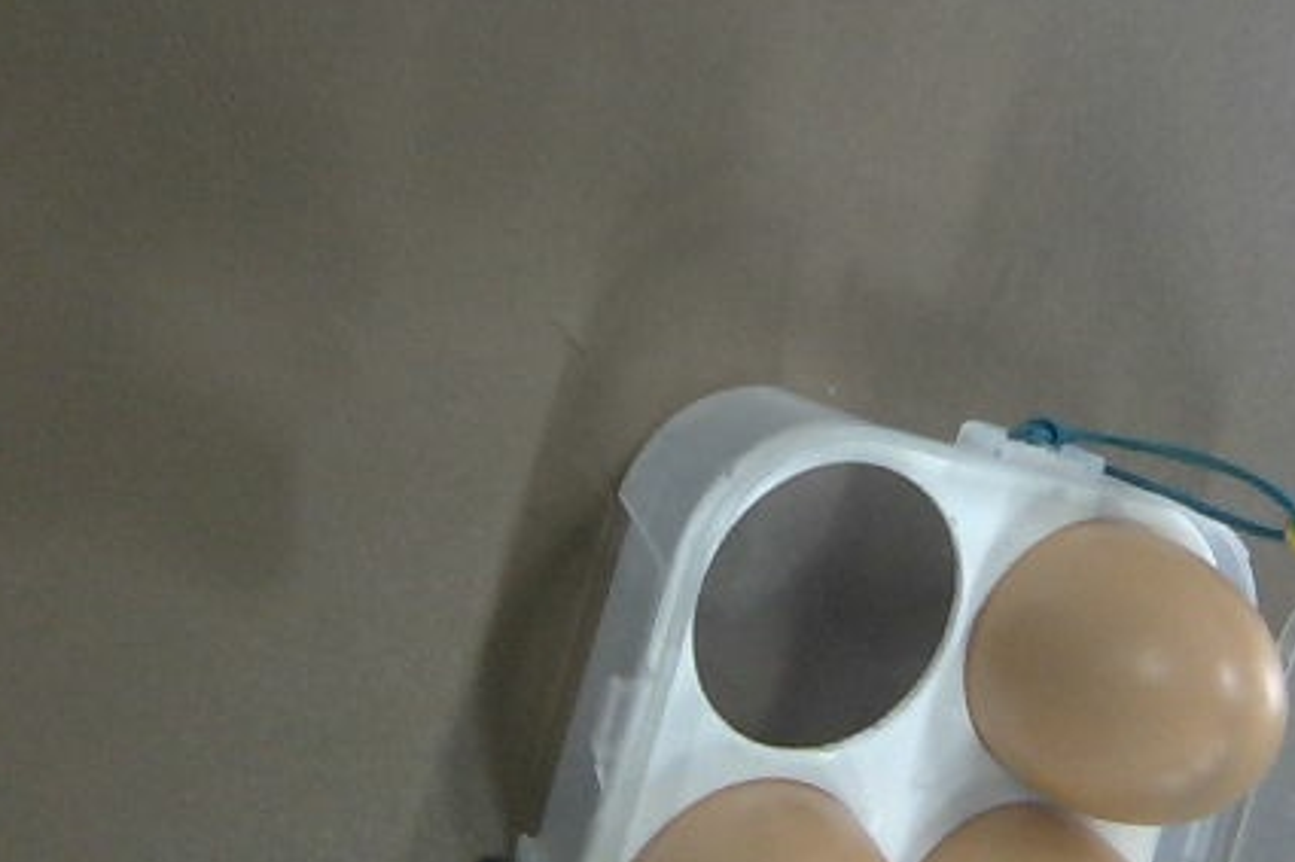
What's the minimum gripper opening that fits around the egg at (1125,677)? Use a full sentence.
The span of the egg at (1125,677) from edge to edge is 1.8 inches.
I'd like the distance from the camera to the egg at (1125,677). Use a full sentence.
The distance between the lens and the egg at (1125,677) is 8.0 inches.
